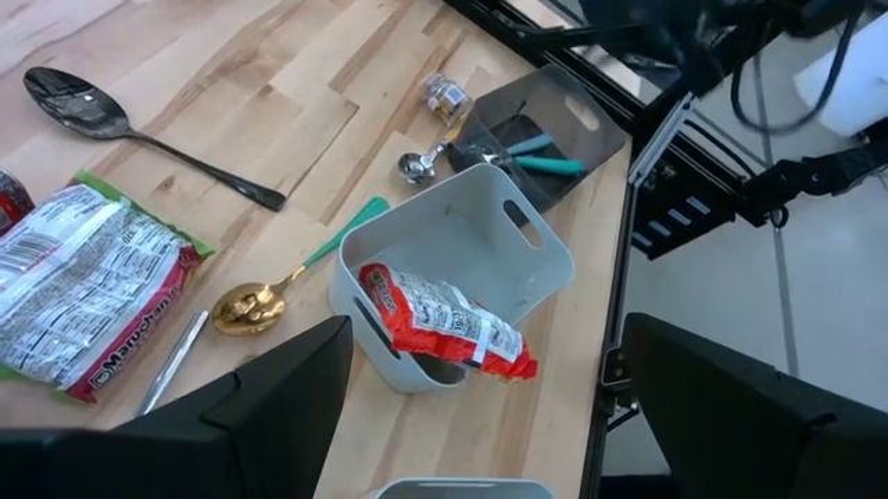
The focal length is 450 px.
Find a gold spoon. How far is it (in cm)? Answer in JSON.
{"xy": [247, 309], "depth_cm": 32.9}
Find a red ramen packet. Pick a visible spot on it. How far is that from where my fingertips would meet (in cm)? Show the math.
Where the fingertips would meet: pixel (489, 332), depth ≈ 11.0 cm
Red ramen packet: pixel (439, 326), depth ≈ 30.0 cm
Ahead = object depth − fingertip depth = 30.0 − 11.0 = 19.0 cm
Right of the fingertips ≈ -1.6 cm
Down from the fingertips ≈ 2.9 cm
Straight-line distance = √(ahead² + right² + down²) = √(19.0² + (-1.6)² + 2.9²) = 19.3 cm
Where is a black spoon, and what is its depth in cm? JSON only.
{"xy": [65, 96], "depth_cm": 33.8}
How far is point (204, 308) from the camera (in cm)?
33.9
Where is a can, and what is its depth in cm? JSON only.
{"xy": [17, 205], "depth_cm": 29.6}
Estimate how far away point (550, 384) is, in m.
0.444
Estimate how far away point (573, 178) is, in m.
0.588
